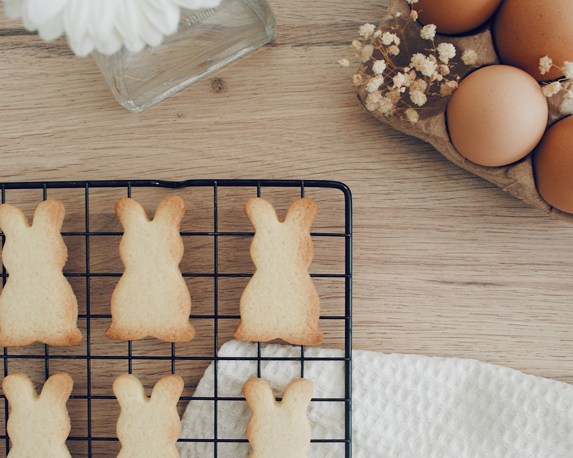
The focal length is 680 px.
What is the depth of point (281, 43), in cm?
33.4
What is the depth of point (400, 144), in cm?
33.4
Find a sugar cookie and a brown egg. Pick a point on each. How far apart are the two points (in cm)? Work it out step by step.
Sugar cookie: pixel (280, 276), depth ≈ 30.5 cm
Brown egg: pixel (496, 116), depth ≈ 27.8 cm
Gap across the image ≈ 11.2 cm
Depth gap = 30.5 - 27.8 = 2.7 cm
Distance = √(gap across the image² + depth gap²) = √(11.2² + 2.7²) = 11.5 cm
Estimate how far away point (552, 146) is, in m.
0.286
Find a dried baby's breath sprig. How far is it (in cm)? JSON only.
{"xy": [404, 69], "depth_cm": 30.1}
